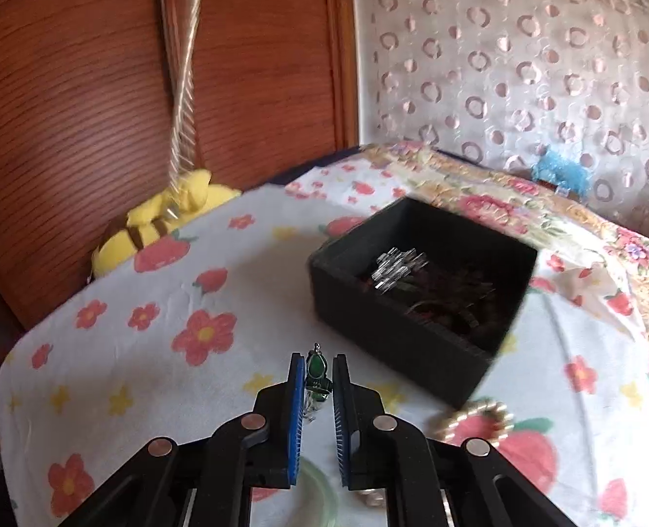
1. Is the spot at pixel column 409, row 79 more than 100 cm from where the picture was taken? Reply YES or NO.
YES
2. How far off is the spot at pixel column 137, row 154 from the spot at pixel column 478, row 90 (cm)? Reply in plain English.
In the real scene, the spot at pixel column 478, row 90 and the spot at pixel column 137, row 154 are separated by 184.5 cm, point to point.
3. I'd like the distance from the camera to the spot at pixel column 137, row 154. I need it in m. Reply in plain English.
Relative to the camera, the spot at pixel column 137, row 154 sits at a depth of 0.680 m.
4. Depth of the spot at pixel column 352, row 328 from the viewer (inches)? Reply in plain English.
The estimated depth of the spot at pixel column 352, row 328 from the camera is 7.5 in.
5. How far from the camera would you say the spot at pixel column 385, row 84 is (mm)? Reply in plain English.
From where the picture was taken, the spot at pixel column 385, row 84 is about 1858 mm away.
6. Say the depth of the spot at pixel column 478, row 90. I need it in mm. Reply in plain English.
Measured from the camera, the spot at pixel column 478, row 90 is 1476 mm away.
